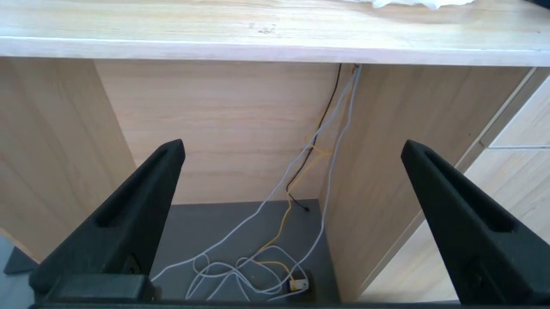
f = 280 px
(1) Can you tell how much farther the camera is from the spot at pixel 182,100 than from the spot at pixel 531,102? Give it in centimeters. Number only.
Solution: 52.7
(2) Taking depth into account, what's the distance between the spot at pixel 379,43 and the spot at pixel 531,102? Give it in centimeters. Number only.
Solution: 25.4
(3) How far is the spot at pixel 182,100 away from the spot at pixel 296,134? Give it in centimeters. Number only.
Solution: 40.5
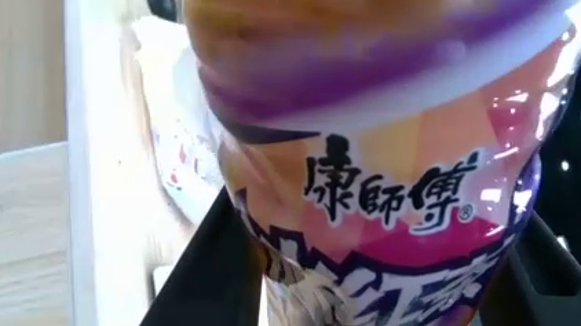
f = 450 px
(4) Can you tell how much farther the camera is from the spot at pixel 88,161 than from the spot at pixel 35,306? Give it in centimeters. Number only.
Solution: 6.0
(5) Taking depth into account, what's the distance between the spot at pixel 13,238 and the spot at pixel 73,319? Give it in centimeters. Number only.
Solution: 7.6
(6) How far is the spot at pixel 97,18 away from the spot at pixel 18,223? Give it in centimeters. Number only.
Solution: 20.9
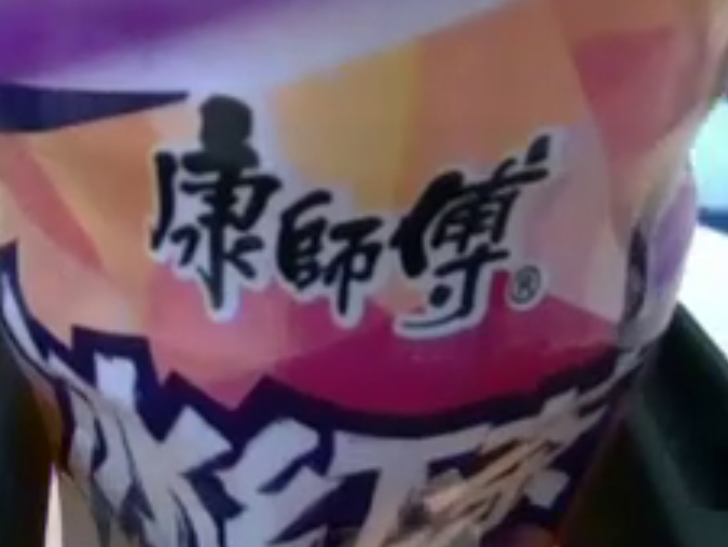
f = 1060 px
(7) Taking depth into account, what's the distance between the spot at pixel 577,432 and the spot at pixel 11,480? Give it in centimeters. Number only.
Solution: 4.4
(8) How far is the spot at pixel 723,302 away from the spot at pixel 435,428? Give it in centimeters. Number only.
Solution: 24.1
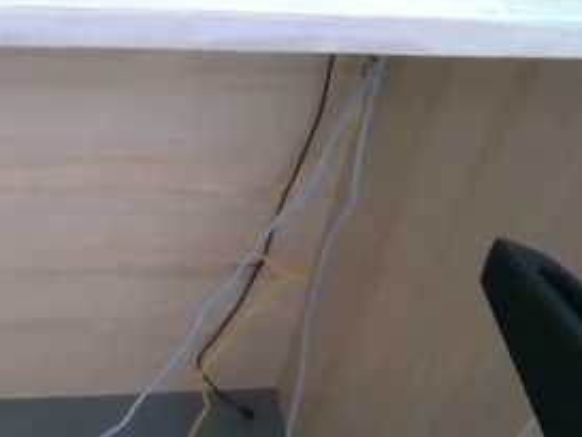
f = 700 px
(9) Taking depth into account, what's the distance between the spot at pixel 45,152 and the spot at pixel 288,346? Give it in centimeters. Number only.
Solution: 57.4
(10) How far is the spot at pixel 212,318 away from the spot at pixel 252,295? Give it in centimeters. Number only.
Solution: 8.3
